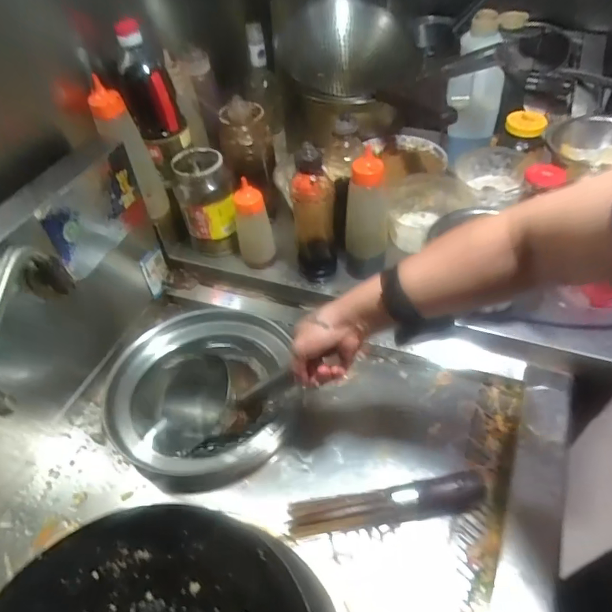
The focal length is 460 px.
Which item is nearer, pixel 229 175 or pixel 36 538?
pixel 36 538

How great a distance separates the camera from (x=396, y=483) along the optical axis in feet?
2.18

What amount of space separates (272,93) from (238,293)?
44.5cm

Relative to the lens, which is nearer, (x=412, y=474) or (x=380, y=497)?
(x=380, y=497)

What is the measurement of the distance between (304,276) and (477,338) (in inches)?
12.48

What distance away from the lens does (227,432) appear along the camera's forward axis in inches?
27.33

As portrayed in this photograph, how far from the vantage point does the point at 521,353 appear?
2.370 ft

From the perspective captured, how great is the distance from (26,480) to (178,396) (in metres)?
0.25

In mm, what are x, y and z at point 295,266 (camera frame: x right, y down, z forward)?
(-16, -70, 924)

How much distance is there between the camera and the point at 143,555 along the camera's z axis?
1.730ft

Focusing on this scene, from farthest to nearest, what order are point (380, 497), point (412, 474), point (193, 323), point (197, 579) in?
point (193, 323) > point (412, 474) > point (380, 497) > point (197, 579)

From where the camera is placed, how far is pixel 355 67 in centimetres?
113.0

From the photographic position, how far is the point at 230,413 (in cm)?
69.9

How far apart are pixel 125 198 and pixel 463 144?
2.162 feet

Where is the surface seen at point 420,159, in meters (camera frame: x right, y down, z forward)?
(0.240, -0.294, 0.990)

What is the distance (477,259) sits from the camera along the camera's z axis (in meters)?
0.43

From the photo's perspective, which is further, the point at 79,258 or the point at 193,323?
the point at 79,258

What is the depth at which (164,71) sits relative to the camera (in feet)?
2.74

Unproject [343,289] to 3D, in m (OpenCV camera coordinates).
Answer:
(0.070, -0.024, 0.828)

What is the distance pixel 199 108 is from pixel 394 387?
0.65 metres

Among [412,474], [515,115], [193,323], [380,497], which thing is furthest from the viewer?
[515,115]

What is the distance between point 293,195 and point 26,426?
1.817ft

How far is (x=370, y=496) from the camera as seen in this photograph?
1.949 ft
